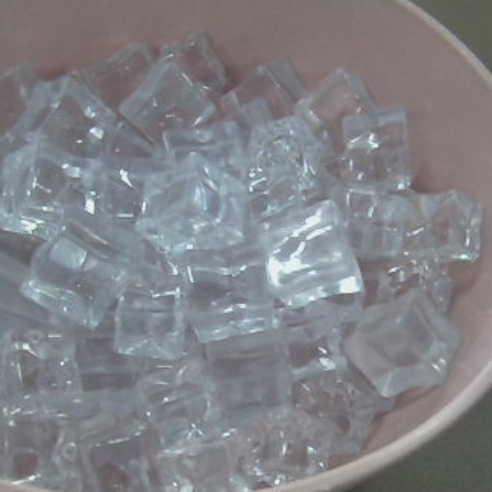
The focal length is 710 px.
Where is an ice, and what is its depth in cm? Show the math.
Pixel: (403, 343)
Opposite edges: (370, 307), (437, 384)
Apparent size = √((437 - 370)² + (384 - 307)²) = 102 px
Real size ≈ 3.0 cm
Depth = focal length × real size / apparent size = 710 × 3.0 / 102 = 20.9 cm
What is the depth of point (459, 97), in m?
0.225
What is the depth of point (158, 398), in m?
0.191
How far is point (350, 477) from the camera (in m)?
0.142
